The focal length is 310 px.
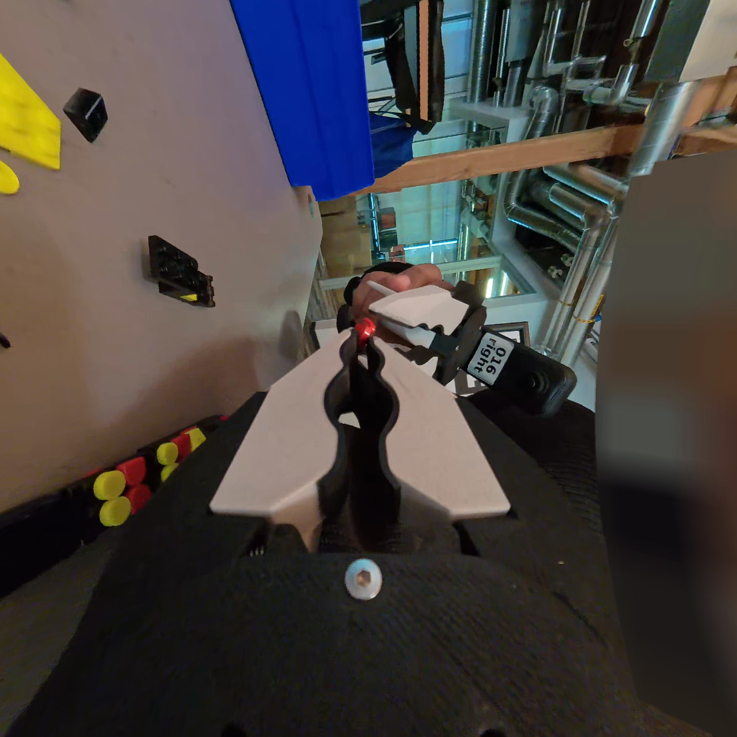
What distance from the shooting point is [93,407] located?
0.098 metres

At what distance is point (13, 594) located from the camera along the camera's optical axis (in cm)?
7.3

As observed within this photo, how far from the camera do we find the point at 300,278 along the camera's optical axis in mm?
378

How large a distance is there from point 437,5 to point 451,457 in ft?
5.645

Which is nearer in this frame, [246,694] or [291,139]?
[246,694]

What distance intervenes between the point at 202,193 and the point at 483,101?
21.376 feet

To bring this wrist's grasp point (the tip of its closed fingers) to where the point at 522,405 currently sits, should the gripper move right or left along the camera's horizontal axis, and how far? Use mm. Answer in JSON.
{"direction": "right", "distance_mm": 121}

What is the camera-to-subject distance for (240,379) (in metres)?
0.195

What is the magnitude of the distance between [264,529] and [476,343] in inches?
10.07

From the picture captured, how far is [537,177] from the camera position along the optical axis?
133.41 inches

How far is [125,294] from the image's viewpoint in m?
0.115

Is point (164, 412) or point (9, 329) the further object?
point (164, 412)

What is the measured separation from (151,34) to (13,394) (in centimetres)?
18.1

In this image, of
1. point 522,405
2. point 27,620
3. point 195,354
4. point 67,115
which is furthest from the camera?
point 522,405

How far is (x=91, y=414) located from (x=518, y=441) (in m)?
0.294

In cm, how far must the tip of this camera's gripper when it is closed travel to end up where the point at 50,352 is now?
11.1

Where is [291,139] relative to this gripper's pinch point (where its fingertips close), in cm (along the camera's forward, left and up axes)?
(18.0, 8.3, 23.2)

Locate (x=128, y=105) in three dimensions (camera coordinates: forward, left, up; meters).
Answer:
(0.127, 0.099, 0.108)

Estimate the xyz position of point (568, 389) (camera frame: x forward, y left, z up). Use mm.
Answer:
(227, -147, -15)

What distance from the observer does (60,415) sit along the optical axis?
0.087m

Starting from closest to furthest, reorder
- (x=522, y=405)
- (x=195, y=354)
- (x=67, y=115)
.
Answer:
(x=67, y=115) < (x=195, y=354) < (x=522, y=405)

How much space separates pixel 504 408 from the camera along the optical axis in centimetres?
32.9

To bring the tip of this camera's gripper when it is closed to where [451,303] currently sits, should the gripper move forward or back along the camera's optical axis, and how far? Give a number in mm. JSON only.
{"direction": "forward", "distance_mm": 44}

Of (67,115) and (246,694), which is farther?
(67,115)

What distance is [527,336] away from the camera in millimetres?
894

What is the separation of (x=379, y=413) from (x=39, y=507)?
26.9 centimetres

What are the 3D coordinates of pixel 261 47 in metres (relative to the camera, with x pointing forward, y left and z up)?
(0.271, 0.093, 0.282)
